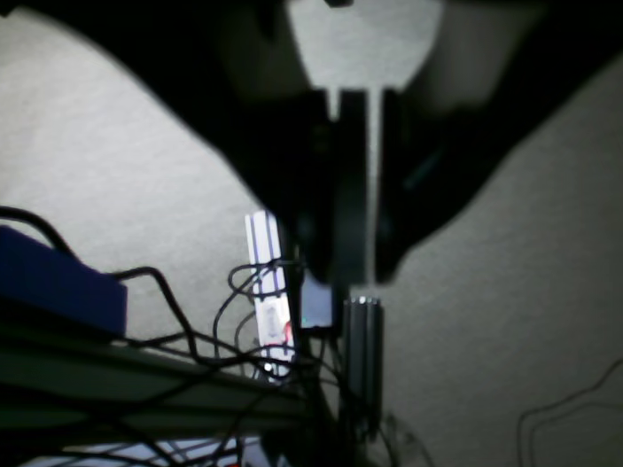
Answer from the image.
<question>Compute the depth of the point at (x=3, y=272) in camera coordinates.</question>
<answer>0.279m.</answer>
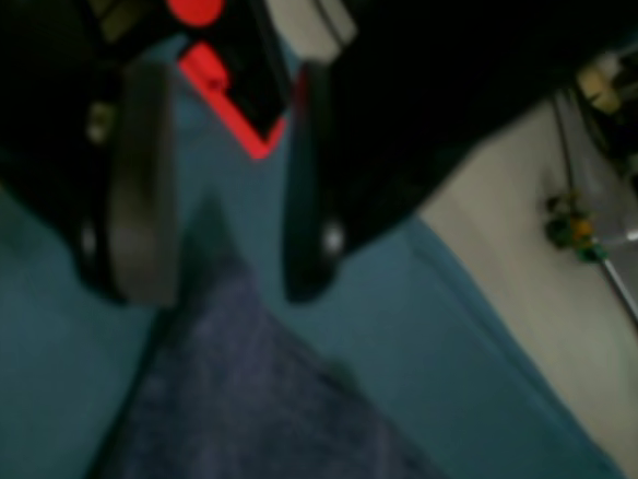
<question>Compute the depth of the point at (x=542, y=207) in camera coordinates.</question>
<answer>0.693m.</answer>
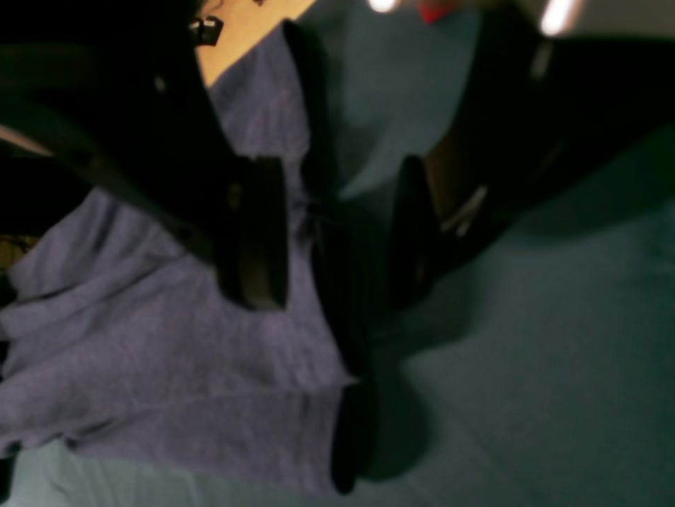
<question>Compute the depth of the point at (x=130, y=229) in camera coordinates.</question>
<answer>0.258m.</answer>
